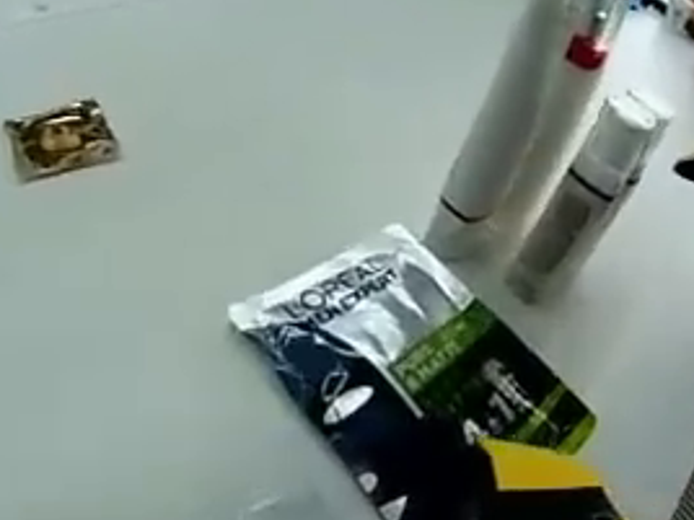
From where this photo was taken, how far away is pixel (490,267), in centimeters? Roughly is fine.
32 cm
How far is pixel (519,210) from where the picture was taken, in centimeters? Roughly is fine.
32 cm
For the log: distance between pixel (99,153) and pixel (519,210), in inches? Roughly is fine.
10 in
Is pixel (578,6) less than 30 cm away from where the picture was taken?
Yes
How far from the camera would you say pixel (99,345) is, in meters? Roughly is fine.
0.22 m
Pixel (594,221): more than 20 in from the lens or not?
No
